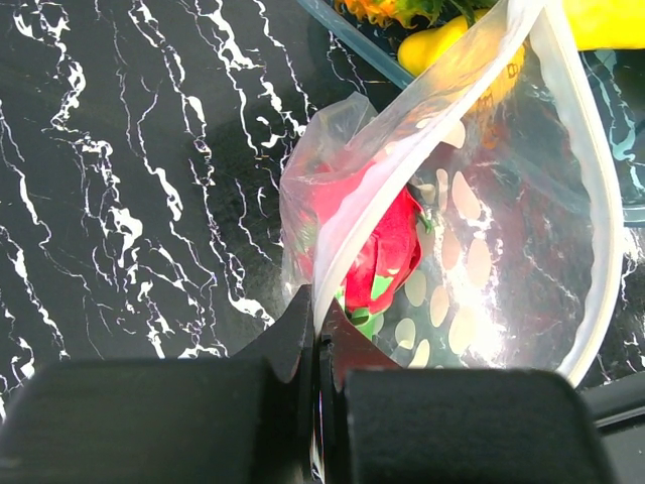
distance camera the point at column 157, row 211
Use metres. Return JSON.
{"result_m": 0.370}
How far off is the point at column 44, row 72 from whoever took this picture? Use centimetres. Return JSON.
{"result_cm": 37.7}
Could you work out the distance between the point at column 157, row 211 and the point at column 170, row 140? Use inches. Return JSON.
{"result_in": 2.6}
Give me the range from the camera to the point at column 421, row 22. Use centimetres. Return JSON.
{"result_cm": 30.9}
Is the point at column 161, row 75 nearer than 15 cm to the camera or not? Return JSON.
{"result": false}
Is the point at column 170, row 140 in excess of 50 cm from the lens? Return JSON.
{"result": false}
